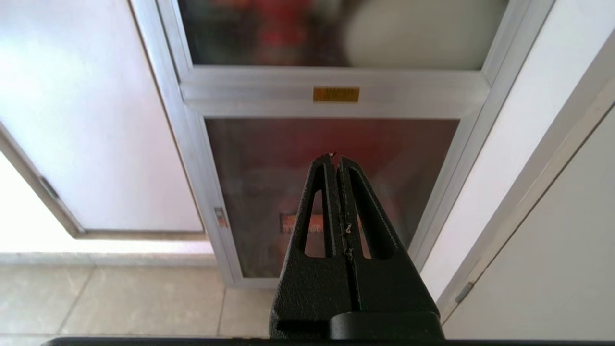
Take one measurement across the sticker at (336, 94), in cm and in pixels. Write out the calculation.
True span ~ 9.2 cm
Opposite edges: (313, 94), (359, 94)
Apparent span = 359 - 313 = 46 px
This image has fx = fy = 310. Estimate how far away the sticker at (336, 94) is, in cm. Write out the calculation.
Distance from the camera = focal length * true span / apparent span = 310 * 9.2 / 46 = 62.0 cm
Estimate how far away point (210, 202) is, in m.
0.824
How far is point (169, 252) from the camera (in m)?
1.271
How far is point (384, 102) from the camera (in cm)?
63.8
